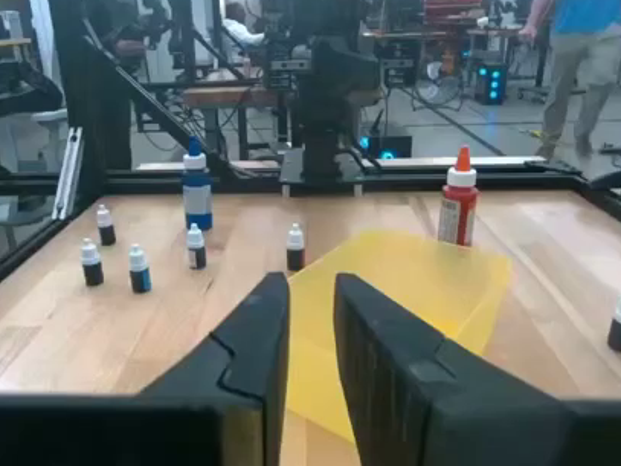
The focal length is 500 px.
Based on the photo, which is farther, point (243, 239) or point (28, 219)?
point (28, 219)

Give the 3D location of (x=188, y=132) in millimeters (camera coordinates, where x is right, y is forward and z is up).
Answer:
(-184, 725, 151)

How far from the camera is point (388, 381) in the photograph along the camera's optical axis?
0.243 ft

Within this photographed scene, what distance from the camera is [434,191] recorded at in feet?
2.51

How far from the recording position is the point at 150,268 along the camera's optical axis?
0.53m

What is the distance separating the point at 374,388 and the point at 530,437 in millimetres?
41

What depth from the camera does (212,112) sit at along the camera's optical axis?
2034mm

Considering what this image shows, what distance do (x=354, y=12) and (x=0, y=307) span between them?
48.5 centimetres

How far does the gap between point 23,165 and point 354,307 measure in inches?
40.71

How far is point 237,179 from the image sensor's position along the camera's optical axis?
77.6cm

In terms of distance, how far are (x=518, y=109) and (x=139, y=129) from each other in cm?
447.7

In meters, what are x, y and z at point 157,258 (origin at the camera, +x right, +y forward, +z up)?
(-0.175, 0.549, -0.030)

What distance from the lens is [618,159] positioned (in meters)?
3.81

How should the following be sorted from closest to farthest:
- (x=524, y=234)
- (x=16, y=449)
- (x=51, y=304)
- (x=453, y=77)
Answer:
(x=16, y=449)
(x=51, y=304)
(x=524, y=234)
(x=453, y=77)

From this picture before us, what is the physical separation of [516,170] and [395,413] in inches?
31.22

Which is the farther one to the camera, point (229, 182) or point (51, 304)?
point (229, 182)

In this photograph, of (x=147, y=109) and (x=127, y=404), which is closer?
(x=127, y=404)

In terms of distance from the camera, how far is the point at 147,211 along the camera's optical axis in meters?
0.70

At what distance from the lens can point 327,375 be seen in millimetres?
285

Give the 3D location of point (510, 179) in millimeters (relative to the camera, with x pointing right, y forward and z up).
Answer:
(294, 760, 80)

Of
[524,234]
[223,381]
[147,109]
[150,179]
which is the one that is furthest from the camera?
[150,179]

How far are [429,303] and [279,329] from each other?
1.205 ft

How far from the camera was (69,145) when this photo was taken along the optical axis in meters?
0.73
